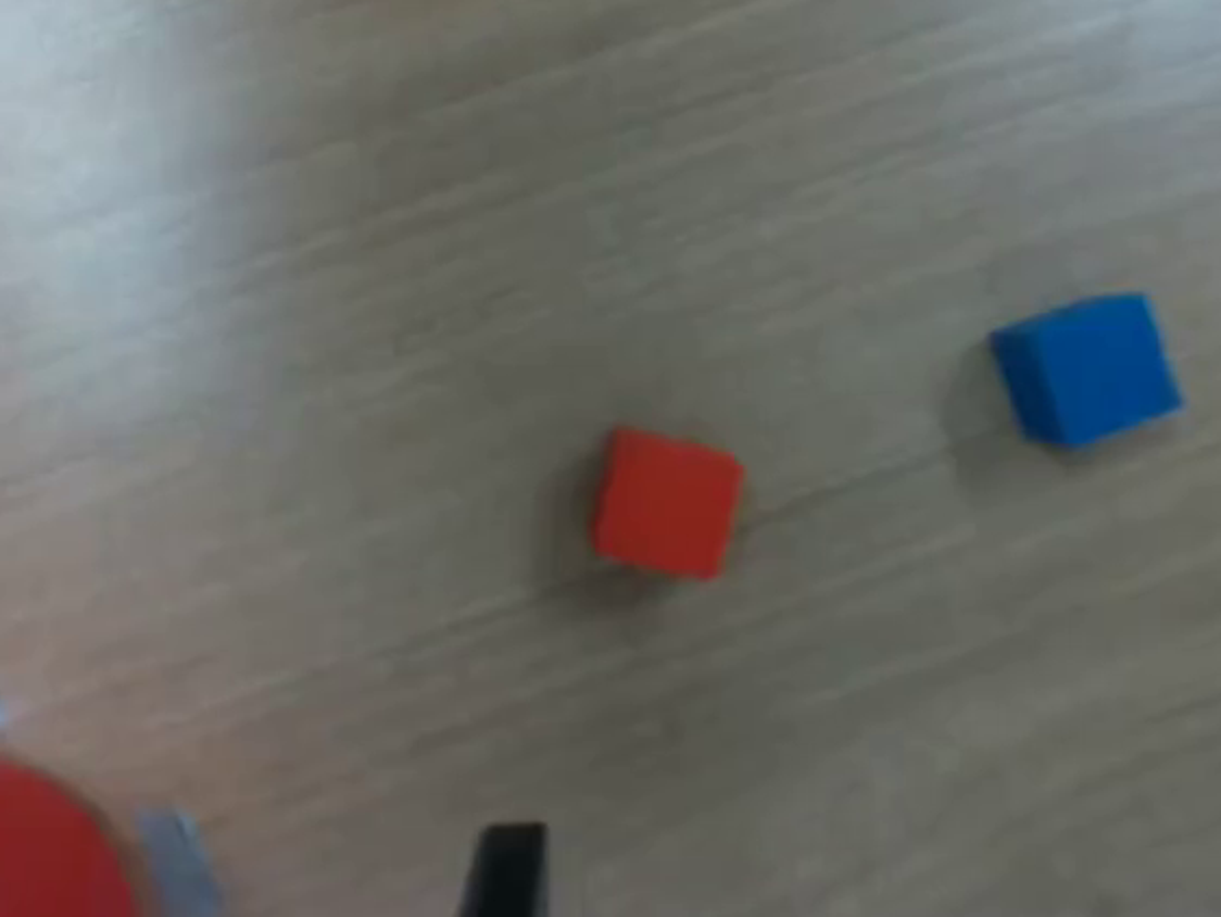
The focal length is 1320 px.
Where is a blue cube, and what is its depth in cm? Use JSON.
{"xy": [1085, 370], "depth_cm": 27.2}
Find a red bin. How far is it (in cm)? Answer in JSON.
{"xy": [33, 857], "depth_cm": 23.9}
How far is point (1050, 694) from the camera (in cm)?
30.0
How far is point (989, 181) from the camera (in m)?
0.29
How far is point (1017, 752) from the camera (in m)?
0.30
